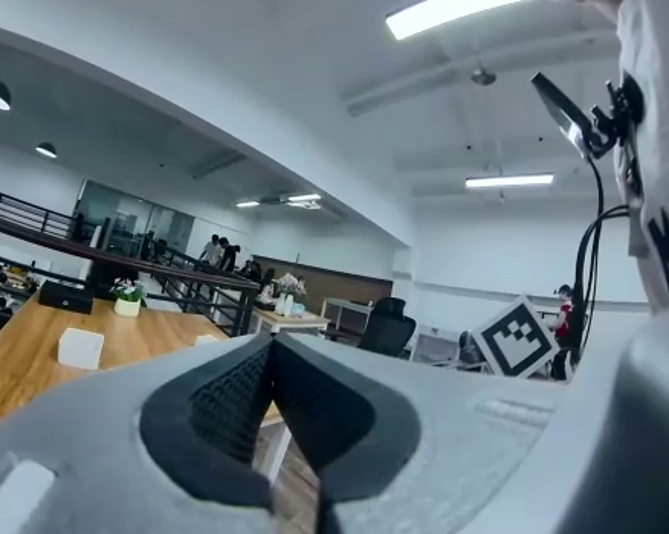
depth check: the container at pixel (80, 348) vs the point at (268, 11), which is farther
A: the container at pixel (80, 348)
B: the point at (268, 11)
B
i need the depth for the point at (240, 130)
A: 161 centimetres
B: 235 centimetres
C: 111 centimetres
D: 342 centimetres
A
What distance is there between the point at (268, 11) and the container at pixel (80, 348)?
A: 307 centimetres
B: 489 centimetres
A
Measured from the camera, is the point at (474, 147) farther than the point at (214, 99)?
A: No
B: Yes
B
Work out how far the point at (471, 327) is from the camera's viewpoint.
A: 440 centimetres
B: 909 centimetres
A
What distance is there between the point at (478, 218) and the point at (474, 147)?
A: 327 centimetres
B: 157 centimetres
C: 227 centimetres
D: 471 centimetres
B
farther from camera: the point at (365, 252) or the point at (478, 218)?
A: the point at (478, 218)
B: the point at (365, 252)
B
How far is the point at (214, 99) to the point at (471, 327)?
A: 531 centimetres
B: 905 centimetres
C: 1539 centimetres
A
